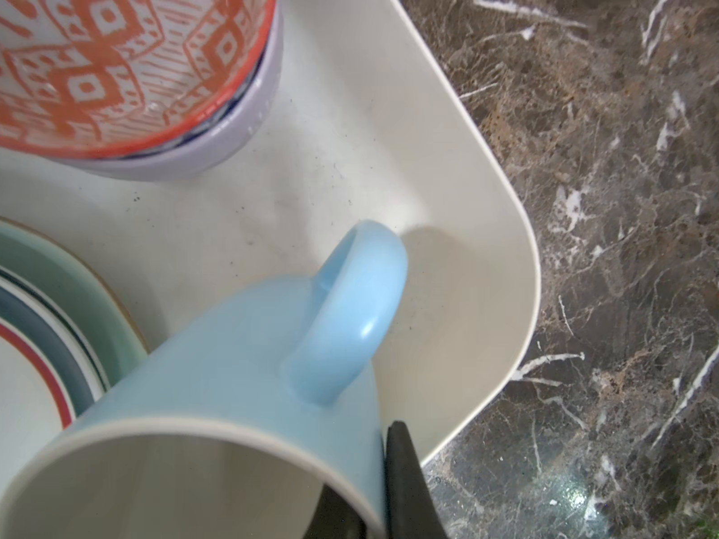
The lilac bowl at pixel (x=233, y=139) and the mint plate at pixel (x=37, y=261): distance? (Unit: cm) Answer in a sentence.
The segment joining the lilac bowl at pixel (x=233, y=139) and the mint plate at pixel (x=37, y=261) has a length of 10 centimeters.
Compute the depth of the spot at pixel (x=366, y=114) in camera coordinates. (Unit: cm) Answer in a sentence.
The distance from the camera to the spot at pixel (x=366, y=114) is 17 centimeters.
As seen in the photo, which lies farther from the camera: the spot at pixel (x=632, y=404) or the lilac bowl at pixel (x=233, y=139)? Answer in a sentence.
Out of the spot at pixel (x=632, y=404) and the lilac bowl at pixel (x=233, y=139), the one further from the camera is the spot at pixel (x=632, y=404).
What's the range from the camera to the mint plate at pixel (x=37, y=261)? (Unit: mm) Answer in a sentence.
From where the picture was taken, the mint plate at pixel (x=37, y=261) is about 134 millimeters away.
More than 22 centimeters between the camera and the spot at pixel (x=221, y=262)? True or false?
False.
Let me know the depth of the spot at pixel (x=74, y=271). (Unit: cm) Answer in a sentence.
The z-distance from the camera to the spot at pixel (x=74, y=271) is 14 centimeters.
